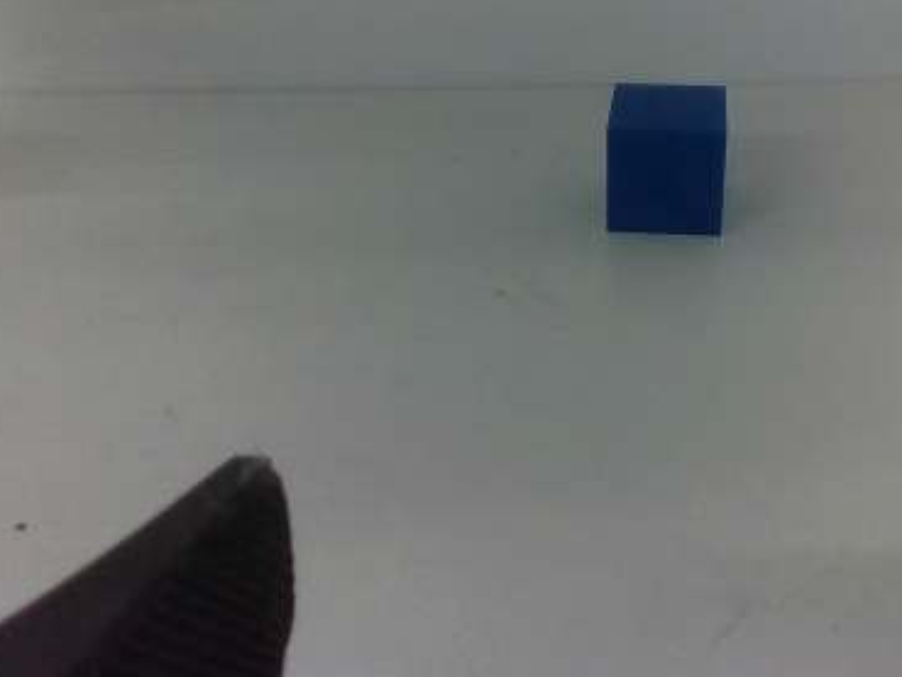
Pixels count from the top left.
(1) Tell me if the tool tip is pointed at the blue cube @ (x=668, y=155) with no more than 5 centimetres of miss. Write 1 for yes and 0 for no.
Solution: 0
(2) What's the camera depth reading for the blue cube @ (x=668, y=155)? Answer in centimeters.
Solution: 46.6 centimetres
